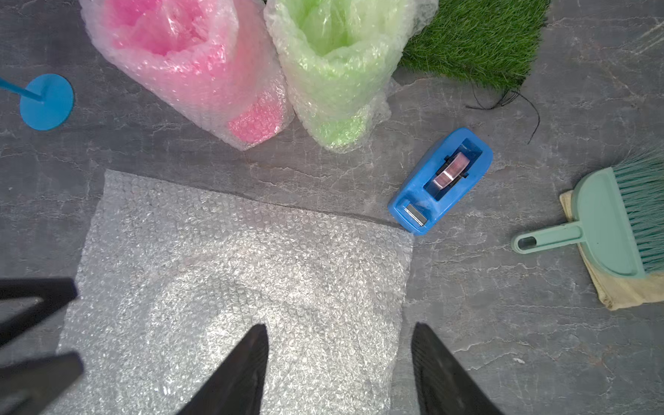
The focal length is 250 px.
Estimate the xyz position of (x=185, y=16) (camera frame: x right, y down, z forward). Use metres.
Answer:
(-0.109, -0.133, 0.186)

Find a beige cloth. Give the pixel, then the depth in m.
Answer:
(638,289), 0.282 m

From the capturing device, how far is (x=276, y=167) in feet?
1.071

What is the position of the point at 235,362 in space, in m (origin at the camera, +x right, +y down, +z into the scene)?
(-0.028, 0.041, 0.075)

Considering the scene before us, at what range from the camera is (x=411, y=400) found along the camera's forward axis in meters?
0.298

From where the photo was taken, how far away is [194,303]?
318mm

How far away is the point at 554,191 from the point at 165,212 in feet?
1.600

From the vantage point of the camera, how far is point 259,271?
1.041 ft

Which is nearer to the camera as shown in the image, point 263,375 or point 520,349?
point 263,375

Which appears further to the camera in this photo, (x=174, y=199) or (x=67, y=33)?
(x=67, y=33)

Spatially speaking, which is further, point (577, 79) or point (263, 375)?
point (577, 79)

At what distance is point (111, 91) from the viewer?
34.6 centimetres

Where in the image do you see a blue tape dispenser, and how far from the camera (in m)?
(442,181), 0.264 m

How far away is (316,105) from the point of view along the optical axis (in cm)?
22.1

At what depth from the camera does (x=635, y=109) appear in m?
0.306

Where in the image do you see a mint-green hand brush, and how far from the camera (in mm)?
[631, 219], 284 mm

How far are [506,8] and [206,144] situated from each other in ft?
1.300

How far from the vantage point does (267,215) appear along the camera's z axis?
0.322 metres

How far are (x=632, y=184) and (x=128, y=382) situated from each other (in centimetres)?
63.5

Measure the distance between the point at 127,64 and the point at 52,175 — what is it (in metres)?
0.304
